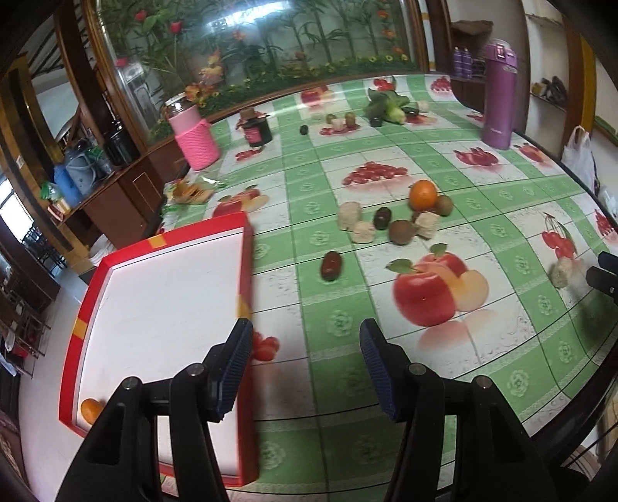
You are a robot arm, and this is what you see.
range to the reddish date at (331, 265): 20.4 cm
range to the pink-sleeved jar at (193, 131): 40.6 cm
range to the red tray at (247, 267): 22.4 cm
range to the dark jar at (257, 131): 44.8 cm
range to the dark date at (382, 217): 22.8 cm
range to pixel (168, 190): 35.2 cm
